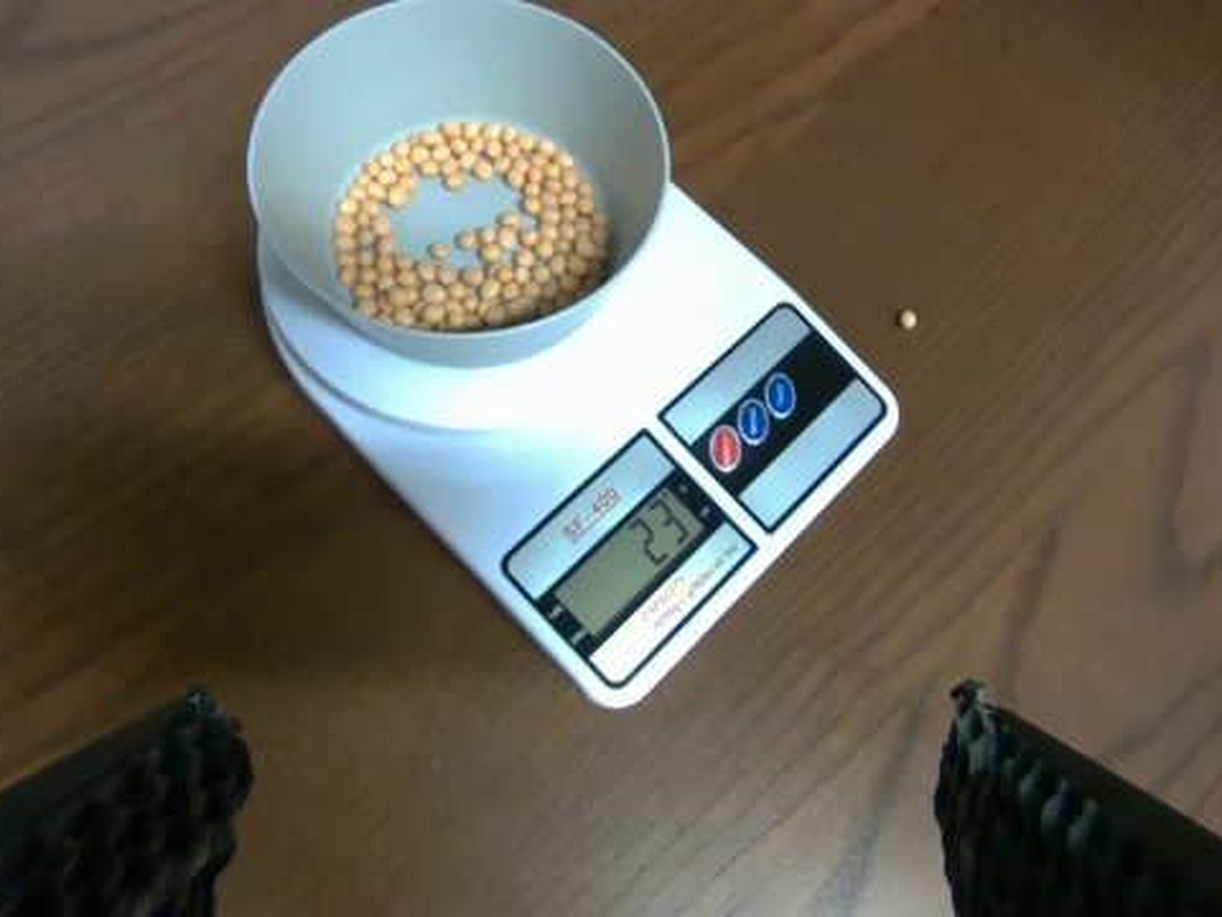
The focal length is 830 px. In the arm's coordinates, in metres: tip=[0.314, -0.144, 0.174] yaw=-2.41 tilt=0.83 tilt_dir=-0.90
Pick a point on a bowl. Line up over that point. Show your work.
Bowl: at (421, 64)
Going straight down, the gripper lands at: (556, 768)
Offset right in the picture ≈ -0.052 m
Offset up in the picture ≈ 0.213 m
Picture right, in the arm's axes = (cos(yaw), sin(yaw)) = (cos(-2.41), sin(-2.41)) = (-0.744, -0.668)
Picture up, in the arm's axes = (-sin(yaw), cos(yaw)) = (0.668, -0.744)
Move = offset right × picture right + offset up × picture up = -0.052 × (-0.744, -0.668) + 0.213 × (0.668, -0.744) = (0.181, -0.124) m
New position = tip + move = (0.314, -0.144) + (0.181, -0.124) = (0.495, -0.268) m
Distance to move = √(0.181² + (-0.124)²) = 0.219 m
Lined up already (within 0.02 m)? 0.219 ≥ 0.02, so no
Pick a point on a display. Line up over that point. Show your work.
Display: at (658, 536)
Going straight down, the gripper lands at: (556, 768)
Offset right in the picture ≈ 0.031 m
Offset up in the picture ≈ 0.072 m
Picture right, in the arm's axes = (cos(yaw), sin(yaw)) = (cos(-2.41), sin(-2.41)) = (-0.744, -0.668)
Picture up, in the arm's axes = (-sin(yaw), cos(yaw)) = (0.668, -0.744)
Move = offset right × picture right + offset up × picture up = 0.031 × (-0.744, -0.668) + 0.072 × (0.668, -0.744) = (0.025, -0.074) m
New position = tip + move = (0.314, -0.144) + (0.025, -0.074) = (0.339, -0.218) m
Distance to move = √(0.025² + (-0.074)²) = 0.078 m
Lined up already (within 0.02 m)? 0.078 ≥ 0.02, so no
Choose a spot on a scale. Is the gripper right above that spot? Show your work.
Scale: at (619, 467)
Going straight down, the gripper lands at: (556, 768)
Offset right in the picture ≈ 0.018 m
Offset up in the picture ≈ 0.094 m
Picture right, in the arm's axes = (cos(yaw), sin(yaw)) = (cos(-2.41), sin(-2.41)) = (-0.744, -0.668)
Picture up, in the arm's axes = (-sin(yaw), cos(yaw)) = (0.668, -0.744)
Move = offset right × picture right + offset up × picture up = 0.018 × (-0.744, -0.668) + 0.094 × (0.668, -0.744) = (0.049, -0.082) m
New position = tip + move = (0.314, -0.144) + (0.049, -0.082) = (0.363, -0.226) m
Distance to move = √(0.049² + (-0.082)²) = 0.096 m
Lined up (within 0.02 m)? 0.096 ≥ 0.02, so no
